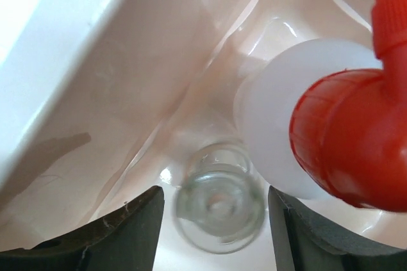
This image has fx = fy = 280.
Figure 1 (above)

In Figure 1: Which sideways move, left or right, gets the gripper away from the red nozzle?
left
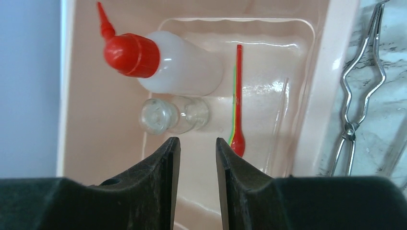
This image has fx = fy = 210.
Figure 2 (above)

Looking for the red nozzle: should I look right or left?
left
